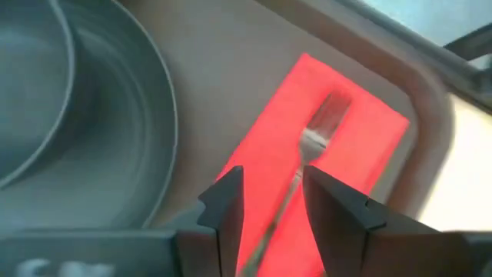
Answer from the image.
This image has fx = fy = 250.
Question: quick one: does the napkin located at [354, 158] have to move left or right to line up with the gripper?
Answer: left

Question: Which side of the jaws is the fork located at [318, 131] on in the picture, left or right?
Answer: right

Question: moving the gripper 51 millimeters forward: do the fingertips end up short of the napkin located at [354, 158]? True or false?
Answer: true

